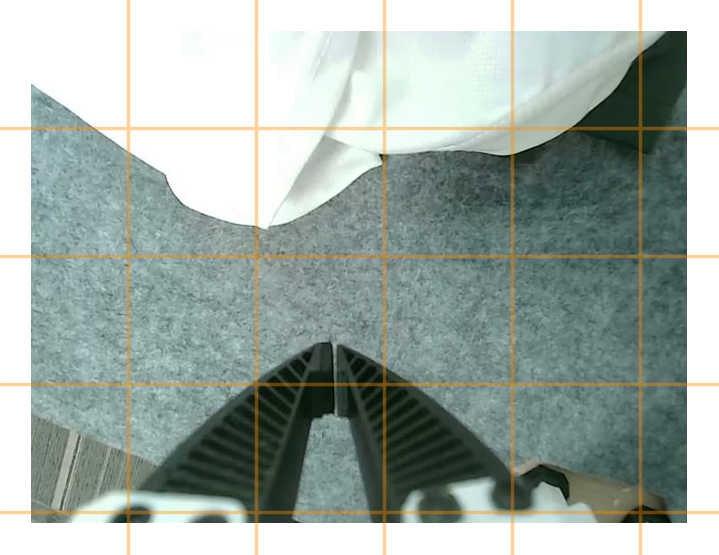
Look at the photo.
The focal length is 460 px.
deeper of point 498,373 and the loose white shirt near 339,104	Point 498,373.
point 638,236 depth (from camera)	193 millimeters.
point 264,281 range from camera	216 millimeters.
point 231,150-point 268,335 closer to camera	Point 231,150.
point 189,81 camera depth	131 millimeters.
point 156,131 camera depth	142 millimeters.
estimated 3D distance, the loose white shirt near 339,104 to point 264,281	97 millimeters.
